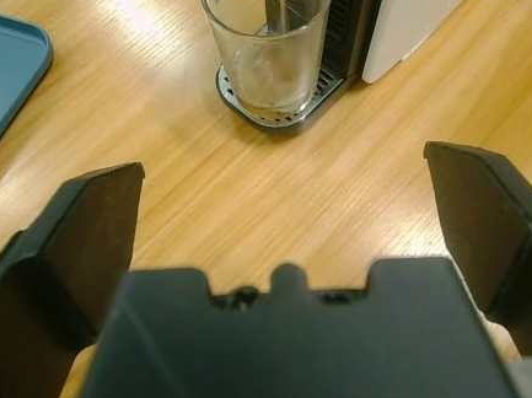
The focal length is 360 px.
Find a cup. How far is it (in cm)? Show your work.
Position in the image: (266, 74)
Edge pixels: (208, 18), (323, 37)
Apparent size = √((323 - 208)² + (37 - 18)²) = 117 px
Physical size ≈ 6.5 cm
Depth = focal length · physical size / apparent size = 360 · 6.5 / 117 = 20.0 cm
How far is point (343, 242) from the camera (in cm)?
26.0
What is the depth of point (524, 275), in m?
0.077
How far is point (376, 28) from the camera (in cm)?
24.3
